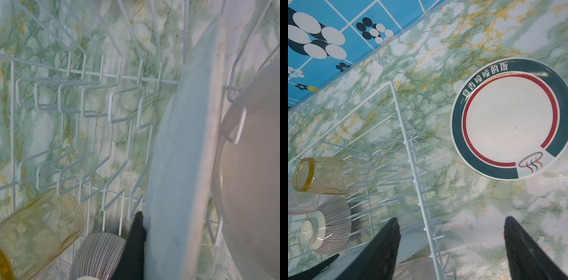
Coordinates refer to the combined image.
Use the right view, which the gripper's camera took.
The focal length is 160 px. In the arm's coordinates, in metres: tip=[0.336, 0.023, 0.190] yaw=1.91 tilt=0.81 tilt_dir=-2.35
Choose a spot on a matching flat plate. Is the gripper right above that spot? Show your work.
Matching flat plate: pixel (512, 118)
Spot straight below the gripper: (495, 194)
Error right in the picture: about 0.037 m
Error up in the picture: about 0.112 m
Picture right, in the arm's axes = (cos(yaw), sin(yaw)) = (cos(1.91), sin(1.91)) = (-0.333, 0.943)
Picture up, in the arm's axes = (-sin(yaw), cos(yaw)) = (-0.943, -0.333)
Move = error right * picture right + error up * picture up = 0.037 * (-0.333, 0.943) + 0.112 * (-0.943, -0.333) = (-0.118, -0.002) m
Goal = tip + move = (0.336, 0.023) + (-0.118, -0.002) = (0.218, 0.021) m
Distance to move = sqrt((-0.118)^2 + (-0.002)^2) = 0.118 m
Lined up (within 0.02 m)? 0.118 >= 0.02, so no
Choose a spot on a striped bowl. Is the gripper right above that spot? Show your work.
Striped bowl: pixel (333, 225)
Spot straight below the gripper: (495, 194)
Error right in the picture: about -0.328 m
Error up in the picture: about -0.065 m
Picture right, in the arm's axes = (cos(yaw), sin(yaw)) = (cos(1.91), sin(1.91)) = (-0.333, 0.943)
Picture up, in the arm's axes = (-sin(yaw), cos(yaw)) = (-0.943, -0.333)
Move = error right * picture right + error up * picture up = -0.328 * (-0.333, 0.943) + (-0.065) * (-0.943, -0.333) = (0.171, -0.288) m
Goal = tip + move = (0.336, 0.023) + (0.171, -0.288) = (0.507, -0.265) m
Distance to move = sqrt(0.171^2 + (-0.288)^2) = 0.335 m
Lined up (within 0.02 m)? 0.335 >= 0.02, so no
